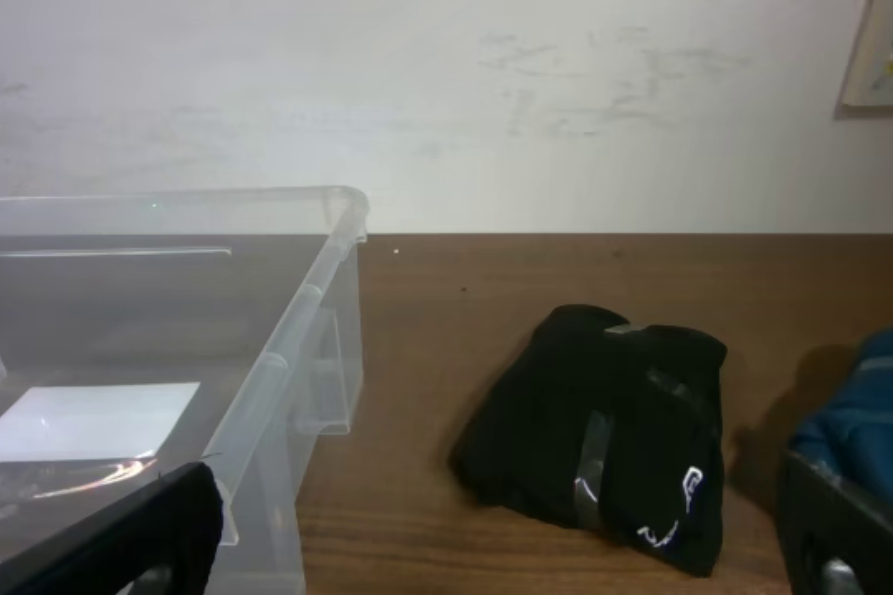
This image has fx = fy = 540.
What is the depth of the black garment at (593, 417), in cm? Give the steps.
Physical size ≈ 13.0 cm
Endpoints: (495, 385), (722, 461)
Size in the image = √((722 - 495)² + (461 - 385)²) = 239 px
Distance from the camera = focal length × physical size / size in the image = 540 × 13.0 / 239 = 29.4 cm
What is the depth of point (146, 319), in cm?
39.2
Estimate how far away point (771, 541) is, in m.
0.086
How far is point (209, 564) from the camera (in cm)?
8.5
